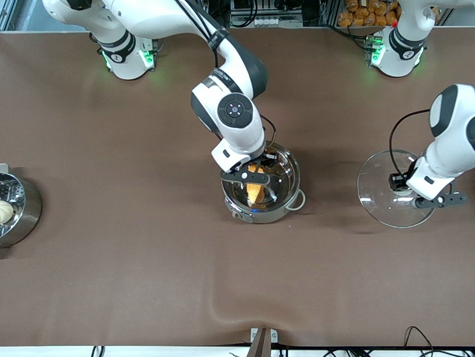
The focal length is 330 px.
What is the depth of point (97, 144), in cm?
119.1
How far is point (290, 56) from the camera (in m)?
1.288
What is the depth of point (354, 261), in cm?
102.6
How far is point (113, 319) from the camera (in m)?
0.981
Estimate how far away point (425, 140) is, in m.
1.165
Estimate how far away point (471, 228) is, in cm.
105.3
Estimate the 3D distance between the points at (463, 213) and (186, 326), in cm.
95.0
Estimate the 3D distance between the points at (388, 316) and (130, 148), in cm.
101.9
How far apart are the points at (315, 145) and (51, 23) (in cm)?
235.7
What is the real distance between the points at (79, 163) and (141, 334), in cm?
62.3
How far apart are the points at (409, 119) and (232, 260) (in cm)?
80.6
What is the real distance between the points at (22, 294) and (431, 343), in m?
1.238
